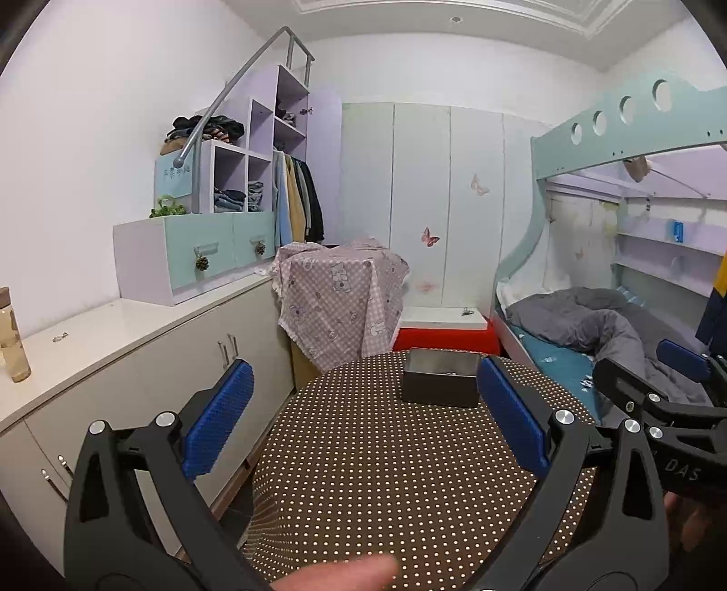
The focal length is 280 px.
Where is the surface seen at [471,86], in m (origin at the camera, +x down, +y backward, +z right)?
(-1.415, -1.570, 0.771)

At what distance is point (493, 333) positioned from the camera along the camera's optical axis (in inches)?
62.86

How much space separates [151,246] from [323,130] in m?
1.418

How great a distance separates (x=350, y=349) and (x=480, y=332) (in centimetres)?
83.5

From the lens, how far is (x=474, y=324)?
64.41 inches

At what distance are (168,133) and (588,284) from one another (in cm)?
283.0

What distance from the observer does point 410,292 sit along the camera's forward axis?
1.965 metres

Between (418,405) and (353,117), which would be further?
(353,117)

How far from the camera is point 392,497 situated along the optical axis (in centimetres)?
26.8

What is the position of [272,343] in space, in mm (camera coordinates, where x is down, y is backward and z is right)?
(290, -1241, -433)

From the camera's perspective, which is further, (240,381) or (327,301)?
(327,301)

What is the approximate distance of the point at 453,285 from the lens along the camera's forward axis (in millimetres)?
1910

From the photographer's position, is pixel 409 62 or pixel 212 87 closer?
pixel 212 87

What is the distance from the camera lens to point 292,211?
1443 millimetres

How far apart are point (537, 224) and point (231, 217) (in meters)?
1.889

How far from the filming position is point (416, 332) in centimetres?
165.2

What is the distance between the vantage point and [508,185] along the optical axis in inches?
66.59
